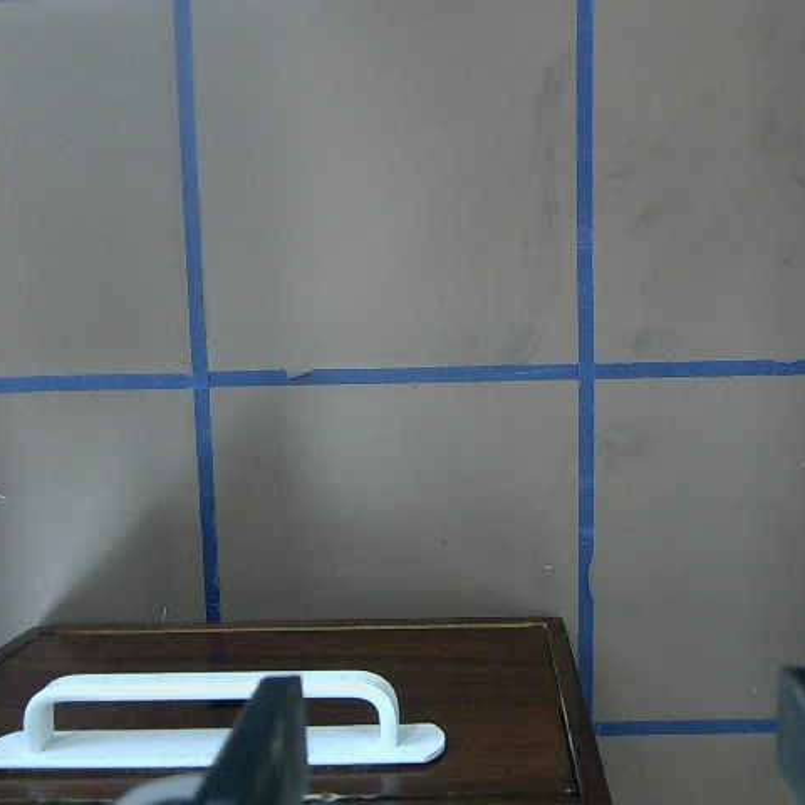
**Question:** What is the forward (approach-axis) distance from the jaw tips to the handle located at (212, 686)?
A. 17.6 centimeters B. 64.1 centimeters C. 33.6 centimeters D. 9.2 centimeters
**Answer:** A. 17.6 centimeters

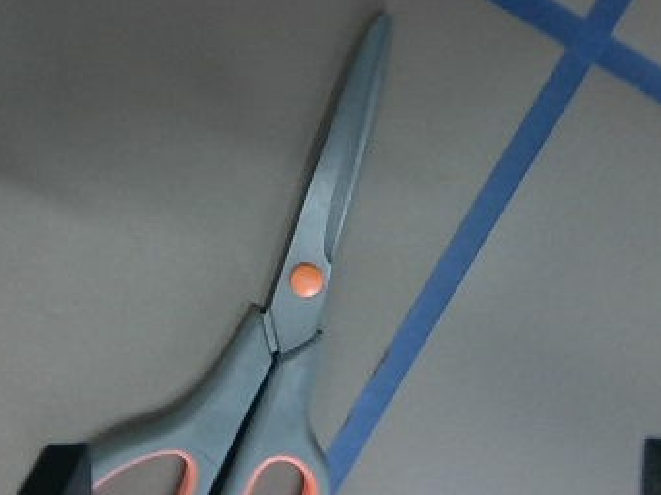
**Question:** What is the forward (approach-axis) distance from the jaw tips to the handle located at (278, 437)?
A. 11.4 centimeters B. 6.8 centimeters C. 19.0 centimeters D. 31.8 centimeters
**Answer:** A. 11.4 centimeters

